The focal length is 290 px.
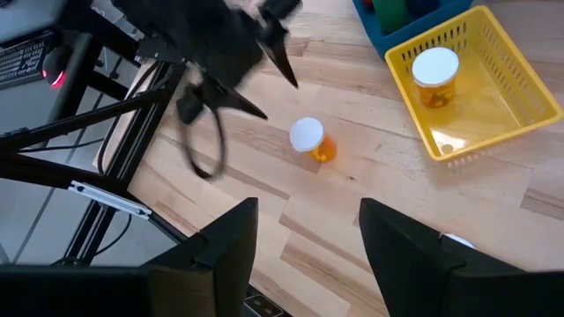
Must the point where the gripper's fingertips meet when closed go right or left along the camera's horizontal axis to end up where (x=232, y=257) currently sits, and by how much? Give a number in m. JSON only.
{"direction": "left", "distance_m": 0.023}

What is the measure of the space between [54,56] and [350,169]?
0.912 meters

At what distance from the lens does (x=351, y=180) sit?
0.389m

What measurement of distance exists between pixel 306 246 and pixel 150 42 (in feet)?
2.056

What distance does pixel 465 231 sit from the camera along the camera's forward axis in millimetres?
311

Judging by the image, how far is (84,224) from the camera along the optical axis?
0.625 m

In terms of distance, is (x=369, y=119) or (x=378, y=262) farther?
(x=369, y=119)

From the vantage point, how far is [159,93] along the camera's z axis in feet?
2.032

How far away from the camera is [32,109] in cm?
83.2

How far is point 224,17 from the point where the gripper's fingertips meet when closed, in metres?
0.216

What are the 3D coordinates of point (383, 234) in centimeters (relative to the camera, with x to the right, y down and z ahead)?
(3.0, 2.2, 8.5)

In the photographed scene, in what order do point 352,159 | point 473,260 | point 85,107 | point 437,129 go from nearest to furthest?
1. point 473,260
2. point 437,129
3. point 352,159
4. point 85,107

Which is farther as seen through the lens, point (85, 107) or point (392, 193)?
point (85, 107)

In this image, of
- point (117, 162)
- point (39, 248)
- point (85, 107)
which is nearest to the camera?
point (117, 162)

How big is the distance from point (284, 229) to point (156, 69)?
1.647 ft

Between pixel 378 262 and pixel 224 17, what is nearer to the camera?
pixel 378 262

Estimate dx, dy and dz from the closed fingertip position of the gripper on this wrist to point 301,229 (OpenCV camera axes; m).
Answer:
(0.017, 0.079, 0.293)

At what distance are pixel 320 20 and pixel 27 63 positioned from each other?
945 mm

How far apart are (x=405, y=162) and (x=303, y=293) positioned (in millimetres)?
216

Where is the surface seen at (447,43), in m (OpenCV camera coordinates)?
(0.204, -0.144, 0.350)

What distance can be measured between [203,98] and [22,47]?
1043 mm

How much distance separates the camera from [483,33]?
32.8 cm

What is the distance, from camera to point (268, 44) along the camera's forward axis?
0.311 meters

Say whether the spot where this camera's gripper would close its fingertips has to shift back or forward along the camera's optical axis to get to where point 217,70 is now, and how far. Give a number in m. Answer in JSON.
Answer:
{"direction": "forward", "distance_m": 0.152}

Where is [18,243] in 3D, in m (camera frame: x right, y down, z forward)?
(-2.261, 0.717, 2.440)

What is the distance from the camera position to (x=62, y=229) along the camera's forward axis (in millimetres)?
2191

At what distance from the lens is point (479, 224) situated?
30.6 cm
